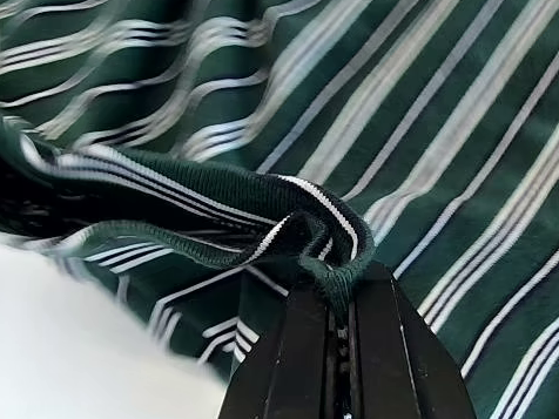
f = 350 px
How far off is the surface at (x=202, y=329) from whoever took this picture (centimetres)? Relative to the camera, the surface at (x=202, y=329) sits at a depth of 12.8 cm.
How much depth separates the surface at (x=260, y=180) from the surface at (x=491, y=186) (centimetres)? Seen from the camera, the surface at (x=491, y=186) lies further off than the surface at (x=260, y=180) by about 5.3 cm.
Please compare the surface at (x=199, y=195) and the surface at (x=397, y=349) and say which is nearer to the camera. The surface at (x=199, y=195) and the surface at (x=397, y=349) differ in depth, and the closer of them is the surface at (x=397, y=349).
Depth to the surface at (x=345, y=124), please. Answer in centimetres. The surface at (x=345, y=124) lies at roughly 16.7 cm from the camera.
